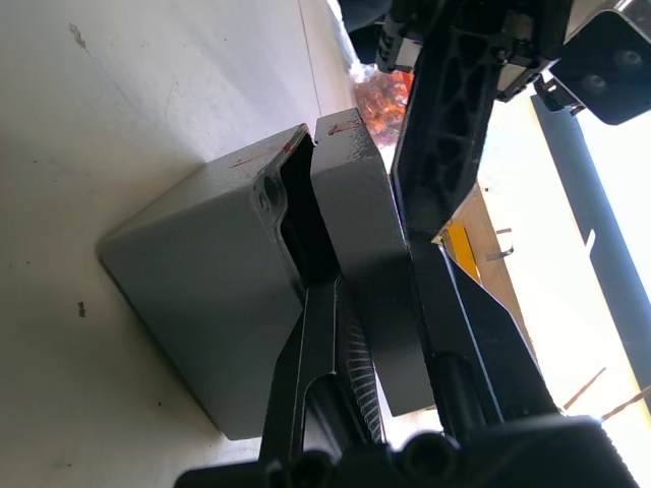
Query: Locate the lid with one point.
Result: [351, 234]
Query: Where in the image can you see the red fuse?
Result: no red fuse in view
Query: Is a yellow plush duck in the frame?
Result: no
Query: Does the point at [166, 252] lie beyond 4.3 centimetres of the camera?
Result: yes
